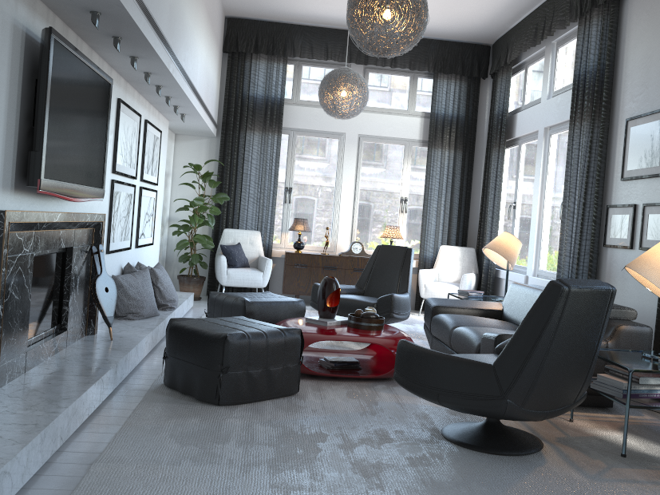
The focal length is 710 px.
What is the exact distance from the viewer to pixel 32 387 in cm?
313

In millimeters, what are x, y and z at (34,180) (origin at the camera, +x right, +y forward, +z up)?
(-1289, 3114, 291)

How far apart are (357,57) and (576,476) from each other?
6.37 m

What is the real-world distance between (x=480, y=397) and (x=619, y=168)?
307cm

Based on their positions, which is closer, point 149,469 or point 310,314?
point 149,469

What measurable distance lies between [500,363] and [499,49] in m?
5.98

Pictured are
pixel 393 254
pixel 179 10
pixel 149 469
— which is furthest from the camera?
pixel 393 254

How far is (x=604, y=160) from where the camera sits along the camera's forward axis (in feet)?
18.0

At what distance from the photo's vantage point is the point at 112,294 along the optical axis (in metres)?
4.45

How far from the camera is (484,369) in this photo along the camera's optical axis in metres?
3.01

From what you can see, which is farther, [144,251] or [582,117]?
[144,251]

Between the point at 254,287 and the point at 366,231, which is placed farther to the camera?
the point at 366,231

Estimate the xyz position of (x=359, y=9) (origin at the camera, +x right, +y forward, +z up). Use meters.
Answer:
(0.18, 4.17, 1.41)

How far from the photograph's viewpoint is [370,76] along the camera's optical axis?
8.59 metres

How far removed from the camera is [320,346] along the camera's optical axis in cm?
554

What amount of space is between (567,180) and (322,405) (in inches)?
133

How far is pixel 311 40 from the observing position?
8.33 metres

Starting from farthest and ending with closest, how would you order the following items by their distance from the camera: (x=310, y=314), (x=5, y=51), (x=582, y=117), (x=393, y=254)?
(x=310, y=314) > (x=393, y=254) > (x=582, y=117) > (x=5, y=51)

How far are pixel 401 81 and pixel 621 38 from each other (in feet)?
11.5

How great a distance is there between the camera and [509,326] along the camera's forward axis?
16.5 feet

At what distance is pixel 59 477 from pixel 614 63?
494cm

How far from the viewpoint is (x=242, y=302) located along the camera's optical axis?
16.9 feet

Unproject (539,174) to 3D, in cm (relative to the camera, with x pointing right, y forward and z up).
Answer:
(208, 698, 73)
